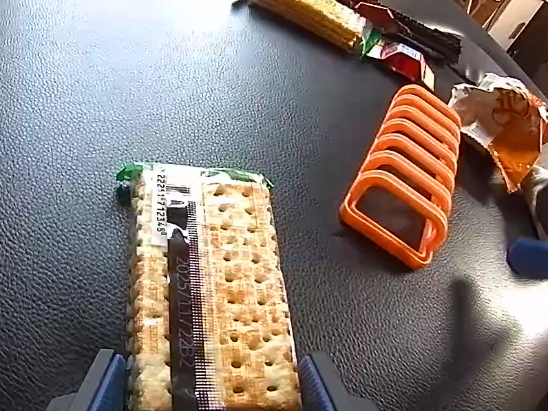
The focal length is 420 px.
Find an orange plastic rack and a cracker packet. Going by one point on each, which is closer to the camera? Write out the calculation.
Orange plastic rack: pixel (414, 146), depth ≈ 19.1 cm
Cracker packet: pixel (215, 396), depth ≈ 10.8 cm
Compare the depths: 10.8 < 19.1
Closer to the camera: cracker packet
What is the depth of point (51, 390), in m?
0.120
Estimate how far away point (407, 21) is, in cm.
31.6
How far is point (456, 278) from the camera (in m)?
0.192
